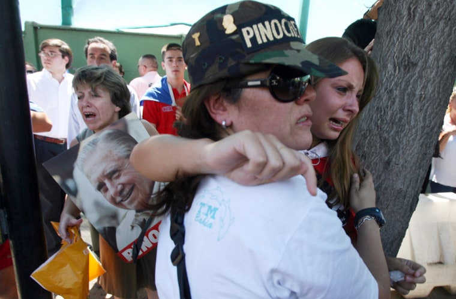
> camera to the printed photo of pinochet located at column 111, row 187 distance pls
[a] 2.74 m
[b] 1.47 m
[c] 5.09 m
[b] 1.47 m
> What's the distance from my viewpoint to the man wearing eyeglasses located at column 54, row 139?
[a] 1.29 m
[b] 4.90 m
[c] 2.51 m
[c] 2.51 m
